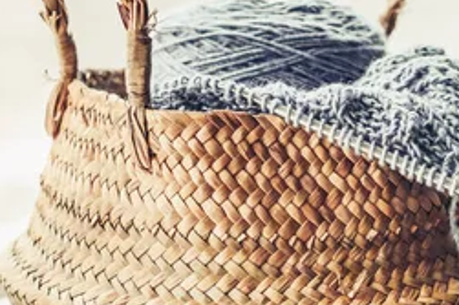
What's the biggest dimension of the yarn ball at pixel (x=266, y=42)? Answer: approx. 11.9 centimetres
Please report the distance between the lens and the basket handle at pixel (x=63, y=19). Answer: approx. 110.3 centimetres
